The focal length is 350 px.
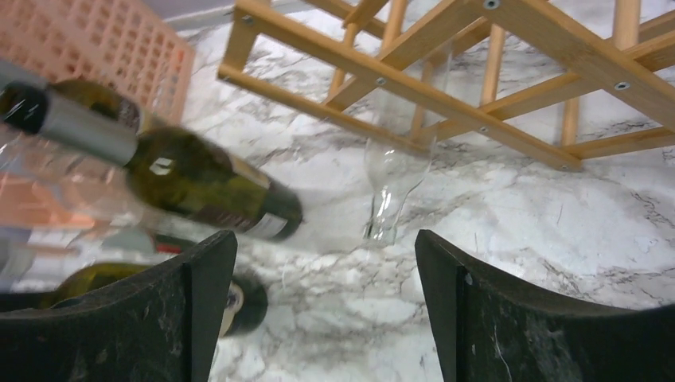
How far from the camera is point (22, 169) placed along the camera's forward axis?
0.267m

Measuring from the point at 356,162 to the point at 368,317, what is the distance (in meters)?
0.181

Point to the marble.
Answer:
(318, 187)

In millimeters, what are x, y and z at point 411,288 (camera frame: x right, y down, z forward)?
(77, 100, 364)

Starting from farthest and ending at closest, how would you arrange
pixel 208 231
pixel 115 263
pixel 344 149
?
pixel 208 231, pixel 344 149, pixel 115 263

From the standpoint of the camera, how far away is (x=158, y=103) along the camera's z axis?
0.521 metres

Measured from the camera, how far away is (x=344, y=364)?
36.7 centimetres

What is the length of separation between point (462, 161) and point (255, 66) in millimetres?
346

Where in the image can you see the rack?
(446, 87)

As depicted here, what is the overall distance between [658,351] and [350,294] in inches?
14.07

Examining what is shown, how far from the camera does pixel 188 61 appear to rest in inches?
22.84

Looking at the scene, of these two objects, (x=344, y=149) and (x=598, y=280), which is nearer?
(x=598, y=280)

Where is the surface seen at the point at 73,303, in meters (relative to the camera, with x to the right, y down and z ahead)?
(-0.058, 0.024, 0.075)

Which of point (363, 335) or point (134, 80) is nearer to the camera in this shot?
point (363, 335)

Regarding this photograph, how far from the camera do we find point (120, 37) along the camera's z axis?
46.4cm

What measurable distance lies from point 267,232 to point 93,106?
21.1 centimetres

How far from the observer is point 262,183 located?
348 millimetres

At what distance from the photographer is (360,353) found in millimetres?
364

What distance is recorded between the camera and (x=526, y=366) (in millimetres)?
64
